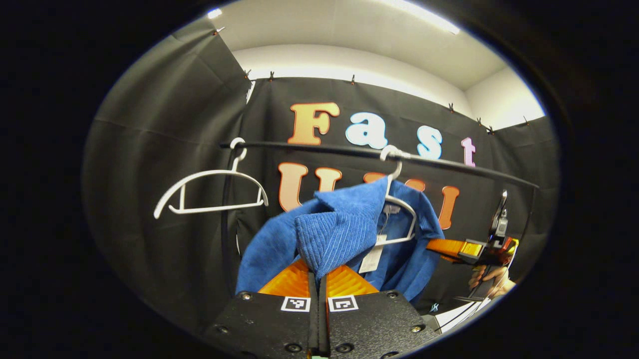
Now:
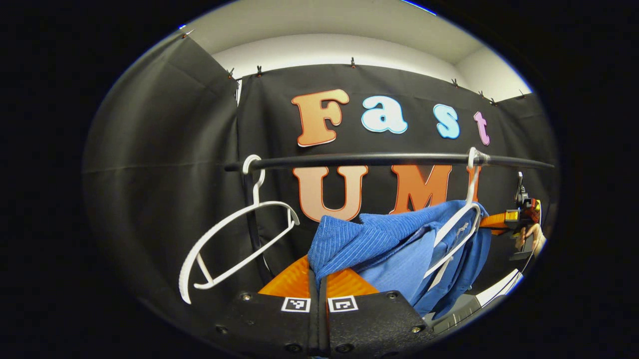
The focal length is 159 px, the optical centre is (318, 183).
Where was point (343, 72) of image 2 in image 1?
[341, 87]
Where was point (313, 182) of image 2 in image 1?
[293, 179]
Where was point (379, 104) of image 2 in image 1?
[365, 121]
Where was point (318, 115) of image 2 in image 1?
[310, 123]
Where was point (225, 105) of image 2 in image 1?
[236, 101]
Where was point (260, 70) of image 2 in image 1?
[272, 75]
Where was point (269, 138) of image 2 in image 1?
[264, 136]
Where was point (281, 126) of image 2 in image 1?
[277, 128]
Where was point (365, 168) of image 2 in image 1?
[339, 174]
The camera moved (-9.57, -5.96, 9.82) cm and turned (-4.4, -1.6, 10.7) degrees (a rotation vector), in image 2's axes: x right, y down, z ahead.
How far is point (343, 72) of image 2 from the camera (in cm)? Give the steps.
Match in image 1: (341, 87)
Lens distortion: too large to triangulate
Depth by eye ≈ 63.4 cm
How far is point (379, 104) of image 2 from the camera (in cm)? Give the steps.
Match in image 1: (365, 121)
Lens distortion: too large to triangulate
Depth by eye ≈ 62.9 cm
